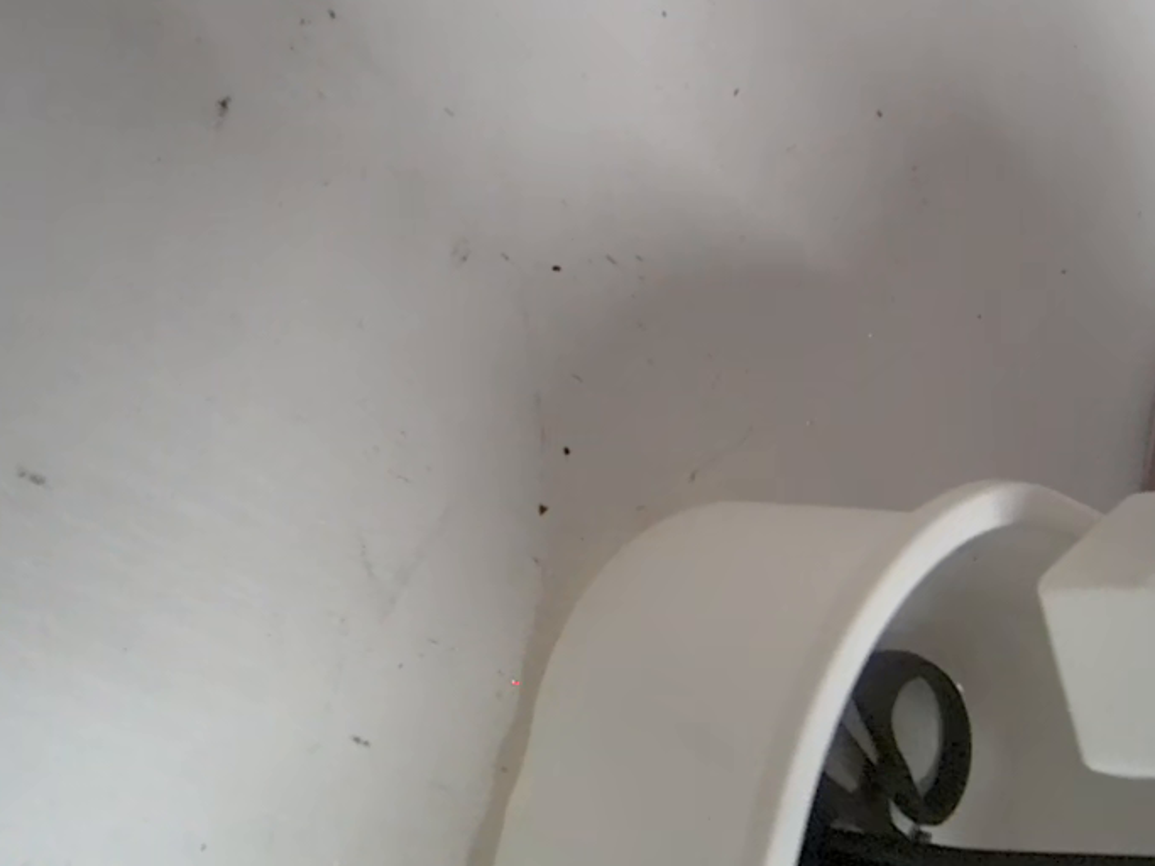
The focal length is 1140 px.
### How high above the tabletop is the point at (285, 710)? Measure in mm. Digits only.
0

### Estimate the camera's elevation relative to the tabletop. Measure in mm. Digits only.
152

